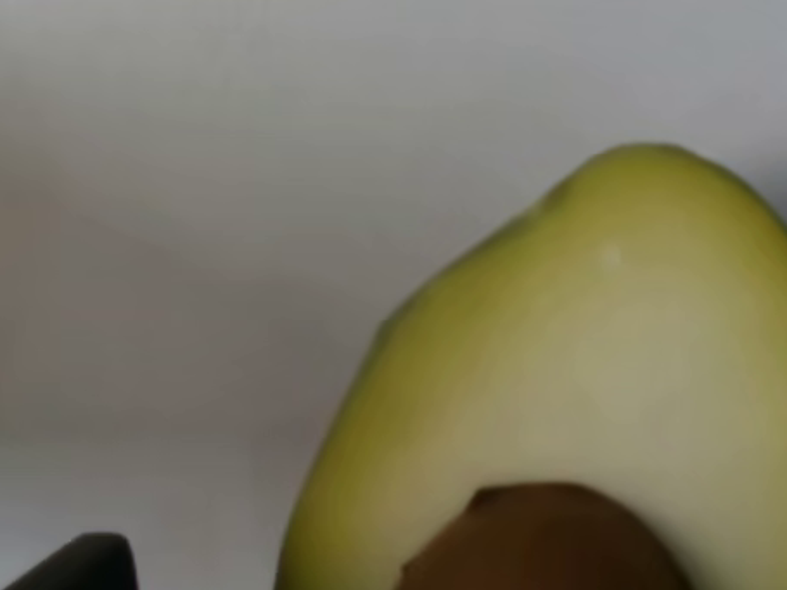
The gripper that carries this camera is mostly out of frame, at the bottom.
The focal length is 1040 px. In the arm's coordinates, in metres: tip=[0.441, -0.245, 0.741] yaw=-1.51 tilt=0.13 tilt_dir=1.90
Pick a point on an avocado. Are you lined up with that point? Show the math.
Avocado: pixel (651, 397)
Spot straight below the gripper: (550, 567)
Gap right in the picture ≈ 0.011 m
Gap up in the picture ≈ 0.025 m
Picture right, in the arm's axes = (cos(yaw), sin(yaw)) = (cos(-1.51), sin(-1.51)) = (0.061, -0.998)
Picture up, in the arm's axes = (-sin(yaw), cos(yaw)) = (0.998, 0.061)
Move = gap right × picture right + gap up × picture up = 0.011 × (0.061, -0.998) + 0.025 × (0.998, 0.061) = (0.026, -0.009) m
New position = tip + move = (0.441, -0.245) + (0.026, -0.009) = (0.467, -0.254) m
Length of the move = √(0.026² + (-0.009)²) = 0.028 m
Lined up (within 0.02 m)? 0.028 ≥ 0.02, so no
